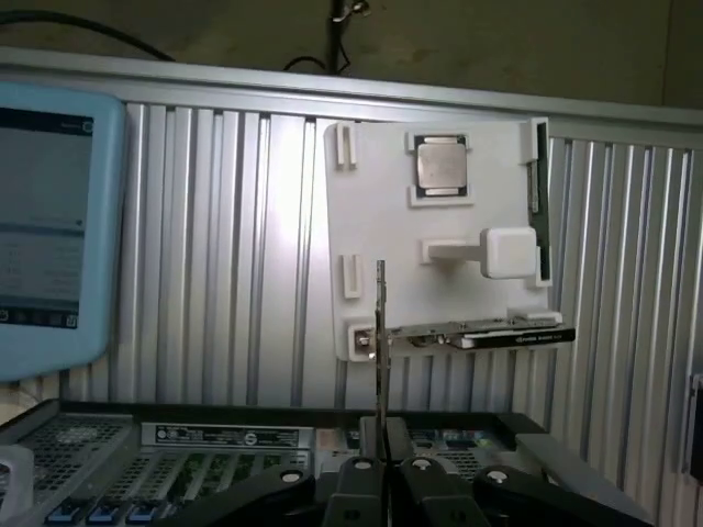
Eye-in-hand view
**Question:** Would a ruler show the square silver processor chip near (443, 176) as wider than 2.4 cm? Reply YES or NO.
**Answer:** YES

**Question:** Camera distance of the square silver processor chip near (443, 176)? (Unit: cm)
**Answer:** 37.0

